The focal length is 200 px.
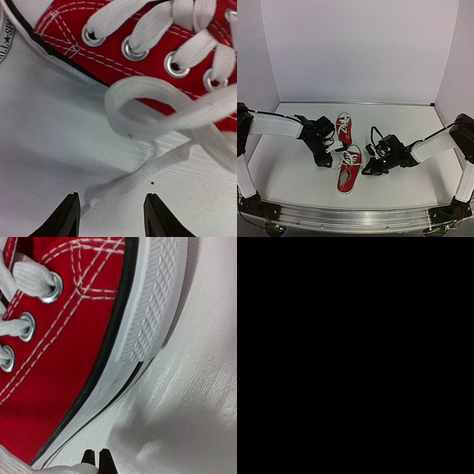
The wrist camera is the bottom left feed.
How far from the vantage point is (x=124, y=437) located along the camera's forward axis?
97mm

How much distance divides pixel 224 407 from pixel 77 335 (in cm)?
6.0

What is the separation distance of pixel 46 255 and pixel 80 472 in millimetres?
80

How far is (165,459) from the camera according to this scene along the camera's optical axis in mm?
84

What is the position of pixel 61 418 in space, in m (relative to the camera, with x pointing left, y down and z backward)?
(0.023, 0.026, -0.077)

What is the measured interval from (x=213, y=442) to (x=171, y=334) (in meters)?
0.048

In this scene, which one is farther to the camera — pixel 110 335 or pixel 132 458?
pixel 132 458

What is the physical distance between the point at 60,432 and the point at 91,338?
50 millimetres

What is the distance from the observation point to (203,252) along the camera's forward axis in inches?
2.71

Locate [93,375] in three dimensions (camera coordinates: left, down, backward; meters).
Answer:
(0.008, 0.007, -0.066)

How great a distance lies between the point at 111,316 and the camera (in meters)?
0.057

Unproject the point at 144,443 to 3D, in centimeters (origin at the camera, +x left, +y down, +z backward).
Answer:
(-1.3, 4.2, -9.0)

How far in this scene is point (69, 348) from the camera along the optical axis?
0.062 meters

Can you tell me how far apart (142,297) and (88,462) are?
0.235 ft

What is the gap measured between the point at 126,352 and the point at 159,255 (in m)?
0.031

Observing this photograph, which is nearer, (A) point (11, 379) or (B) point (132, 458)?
(A) point (11, 379)

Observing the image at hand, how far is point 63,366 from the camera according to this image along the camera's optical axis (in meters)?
0.065

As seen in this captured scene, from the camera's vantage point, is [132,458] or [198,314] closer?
[198,314]

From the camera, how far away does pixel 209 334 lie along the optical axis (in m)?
0.071

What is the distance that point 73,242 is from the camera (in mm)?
51

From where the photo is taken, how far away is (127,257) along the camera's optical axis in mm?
50
